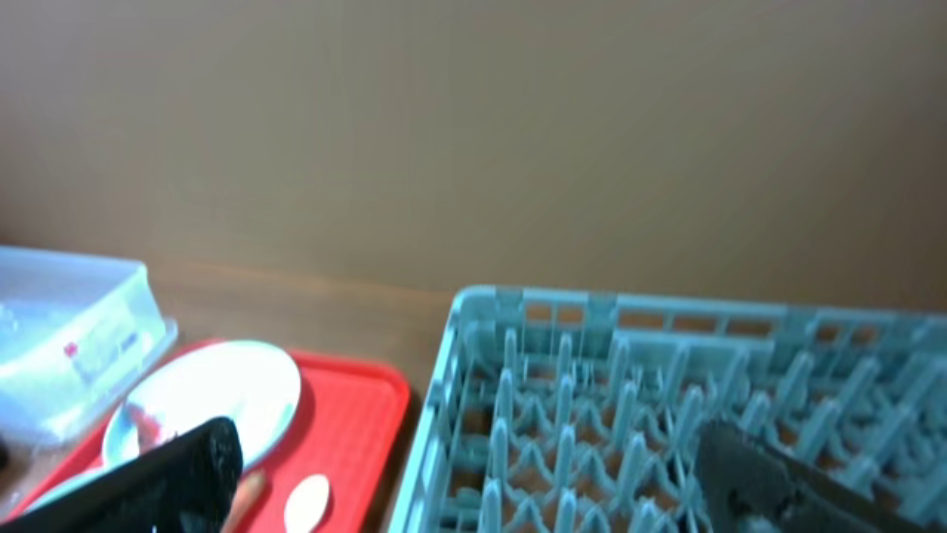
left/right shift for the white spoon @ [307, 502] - Left: 141 mm
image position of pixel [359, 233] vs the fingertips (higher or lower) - Higher
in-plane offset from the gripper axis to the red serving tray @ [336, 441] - Left: 131 mm, then down: 280 mm
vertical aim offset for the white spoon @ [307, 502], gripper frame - Down: 285 mm
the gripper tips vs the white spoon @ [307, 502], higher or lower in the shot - Higher
